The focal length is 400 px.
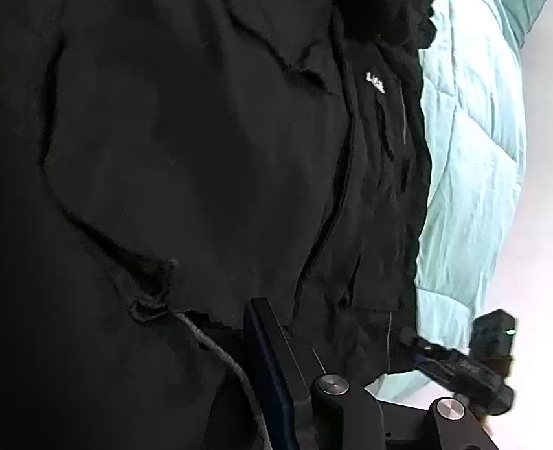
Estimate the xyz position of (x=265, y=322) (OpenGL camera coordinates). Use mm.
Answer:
(-2, -26, -103)

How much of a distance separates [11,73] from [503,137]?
0.875 meters

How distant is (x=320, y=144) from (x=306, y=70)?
41 mm

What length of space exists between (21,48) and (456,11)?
32.47 inches

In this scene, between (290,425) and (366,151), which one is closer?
(290,425)

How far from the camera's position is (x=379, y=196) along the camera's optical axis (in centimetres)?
33.2

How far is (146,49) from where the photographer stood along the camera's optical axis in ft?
0.377

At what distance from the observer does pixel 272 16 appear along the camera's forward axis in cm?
18.1

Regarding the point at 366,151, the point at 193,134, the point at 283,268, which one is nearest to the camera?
the point at 193,134

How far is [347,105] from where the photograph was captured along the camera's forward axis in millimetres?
265

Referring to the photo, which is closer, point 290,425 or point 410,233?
point 290,425

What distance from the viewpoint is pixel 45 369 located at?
60mm

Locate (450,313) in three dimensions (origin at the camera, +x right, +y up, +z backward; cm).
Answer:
(35.1, -17.2, -72.3)

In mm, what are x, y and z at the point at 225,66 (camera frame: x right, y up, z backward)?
(-17, 60, -141)

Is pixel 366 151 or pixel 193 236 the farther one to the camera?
pixel 366 151

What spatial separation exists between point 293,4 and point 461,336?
754 millimetres

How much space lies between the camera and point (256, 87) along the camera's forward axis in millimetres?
159

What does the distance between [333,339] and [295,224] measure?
5.60 inches

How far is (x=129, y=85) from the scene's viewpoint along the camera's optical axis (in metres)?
0.112

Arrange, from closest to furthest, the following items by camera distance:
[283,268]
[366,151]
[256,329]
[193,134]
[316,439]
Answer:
1. [316,439]
2. [256,329]
3. [193,134]
4. [283,268]
5. [366,151]

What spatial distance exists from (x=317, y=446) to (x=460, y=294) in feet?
2.508

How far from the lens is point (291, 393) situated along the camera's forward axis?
7.8 cm

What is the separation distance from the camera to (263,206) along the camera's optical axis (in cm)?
16.8
